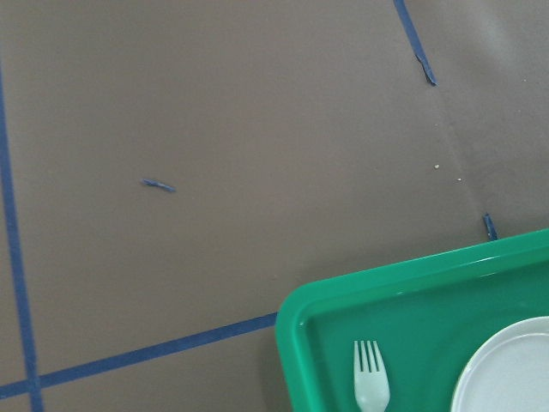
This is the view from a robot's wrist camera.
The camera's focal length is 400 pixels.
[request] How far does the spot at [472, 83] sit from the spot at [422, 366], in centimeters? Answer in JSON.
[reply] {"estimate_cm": 26.8}
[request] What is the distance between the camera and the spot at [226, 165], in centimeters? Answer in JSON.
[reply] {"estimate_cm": 35.9}
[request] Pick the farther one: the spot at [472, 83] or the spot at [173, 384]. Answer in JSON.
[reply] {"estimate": "spot at [472, 83]"}
